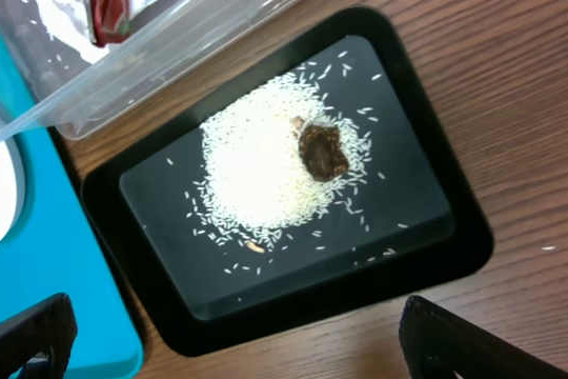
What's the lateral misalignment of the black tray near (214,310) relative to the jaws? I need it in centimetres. left: 2.2 cm
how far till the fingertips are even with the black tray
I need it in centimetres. 18.1 cm
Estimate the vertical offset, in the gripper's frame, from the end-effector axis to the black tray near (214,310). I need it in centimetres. down: 17.4 cm
